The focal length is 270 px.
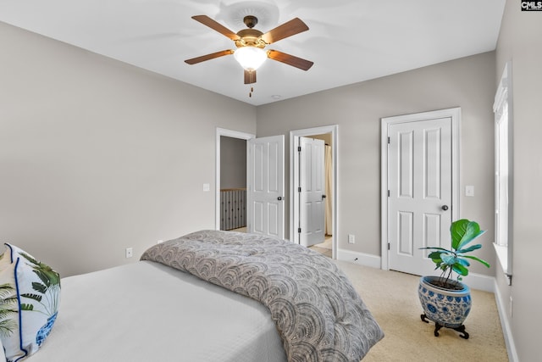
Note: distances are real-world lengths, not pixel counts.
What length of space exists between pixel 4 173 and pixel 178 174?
176 cm

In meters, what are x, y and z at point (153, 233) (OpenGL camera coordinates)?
(-1.53, -0.68, -3.53)

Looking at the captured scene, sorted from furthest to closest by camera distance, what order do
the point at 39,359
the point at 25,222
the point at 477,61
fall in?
the point at 477,61, the point at 25,222, the point at 39,359

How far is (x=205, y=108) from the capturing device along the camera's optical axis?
4195 mm

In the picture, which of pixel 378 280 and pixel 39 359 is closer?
pixel 39 359

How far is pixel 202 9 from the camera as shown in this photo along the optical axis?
7.36 feet

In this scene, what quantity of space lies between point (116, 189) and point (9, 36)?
168 cm

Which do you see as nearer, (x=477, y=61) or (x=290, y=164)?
(x=477, y=61)

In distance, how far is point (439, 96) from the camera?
3.26m

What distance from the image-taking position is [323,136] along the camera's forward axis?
6.19m

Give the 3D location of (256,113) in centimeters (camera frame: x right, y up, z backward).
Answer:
(-28, 128, -511)

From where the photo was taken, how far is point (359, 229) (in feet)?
12.8

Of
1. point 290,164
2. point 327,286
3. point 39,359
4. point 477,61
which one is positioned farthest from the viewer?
point 290,164

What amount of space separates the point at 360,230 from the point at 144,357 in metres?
3.42

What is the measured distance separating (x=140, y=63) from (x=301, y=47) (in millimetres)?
1930

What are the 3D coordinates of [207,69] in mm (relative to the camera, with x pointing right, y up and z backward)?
(-808, 1413, -3430)

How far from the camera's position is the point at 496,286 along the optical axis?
9.17ft

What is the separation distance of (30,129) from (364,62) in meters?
3.56

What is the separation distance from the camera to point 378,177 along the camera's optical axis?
3738 mm

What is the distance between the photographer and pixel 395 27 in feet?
8.15

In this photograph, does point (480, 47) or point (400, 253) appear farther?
point (400, 253)

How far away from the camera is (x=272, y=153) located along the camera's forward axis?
15.6 ft

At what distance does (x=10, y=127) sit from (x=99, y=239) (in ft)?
4.44
